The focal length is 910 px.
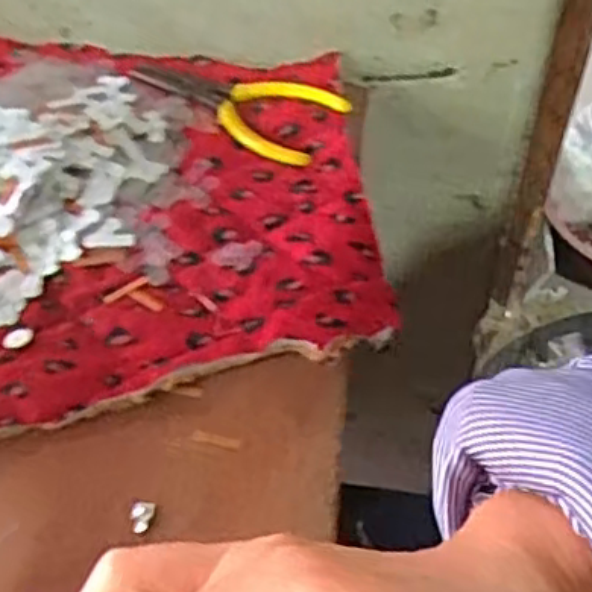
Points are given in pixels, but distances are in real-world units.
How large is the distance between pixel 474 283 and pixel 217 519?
0.365m

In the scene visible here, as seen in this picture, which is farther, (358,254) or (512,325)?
(512,325)

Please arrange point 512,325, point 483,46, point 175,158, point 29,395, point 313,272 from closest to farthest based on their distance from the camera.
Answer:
1. point 29,395
2. point 313,272
3. point 175,158
4. point 483,46
5. point 512,325

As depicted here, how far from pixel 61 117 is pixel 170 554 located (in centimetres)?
31.8

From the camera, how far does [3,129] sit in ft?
1.562

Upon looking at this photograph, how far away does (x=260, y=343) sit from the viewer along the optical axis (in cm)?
40.6

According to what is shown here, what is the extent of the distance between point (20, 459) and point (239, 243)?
145 mm

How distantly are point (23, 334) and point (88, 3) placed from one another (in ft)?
0.712

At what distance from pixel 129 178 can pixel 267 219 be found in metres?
0.076

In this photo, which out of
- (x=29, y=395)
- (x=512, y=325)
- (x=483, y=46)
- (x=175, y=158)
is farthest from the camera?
(x=512, y=325)

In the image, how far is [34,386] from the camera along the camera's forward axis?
0.392 meters

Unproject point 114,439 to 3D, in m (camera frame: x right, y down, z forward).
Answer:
(-0.076, 0.060, 0.378)

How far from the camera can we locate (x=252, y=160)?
485 mm

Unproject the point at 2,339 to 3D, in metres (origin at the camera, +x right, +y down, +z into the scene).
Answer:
(-0.130, 0.020, 0.406)

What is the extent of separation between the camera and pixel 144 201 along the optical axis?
0.467 meters

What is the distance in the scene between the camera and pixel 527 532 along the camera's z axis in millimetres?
263

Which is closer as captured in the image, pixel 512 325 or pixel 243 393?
pixel 243 393

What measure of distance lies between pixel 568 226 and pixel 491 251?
2.770 ft

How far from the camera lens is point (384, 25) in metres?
0.528

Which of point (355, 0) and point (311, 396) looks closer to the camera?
point (311, 396)

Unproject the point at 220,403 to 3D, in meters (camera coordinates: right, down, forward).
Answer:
(-0.032, 0.046, 0.392)

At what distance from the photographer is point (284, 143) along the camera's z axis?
49.6cm

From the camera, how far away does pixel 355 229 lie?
45.0 cm
